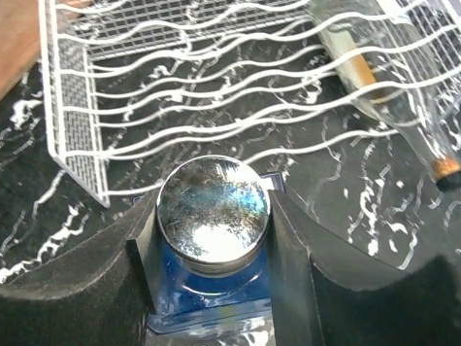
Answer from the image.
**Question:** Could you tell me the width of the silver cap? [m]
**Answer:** approximately 0.04 m

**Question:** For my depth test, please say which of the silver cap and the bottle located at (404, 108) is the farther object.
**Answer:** the bottle

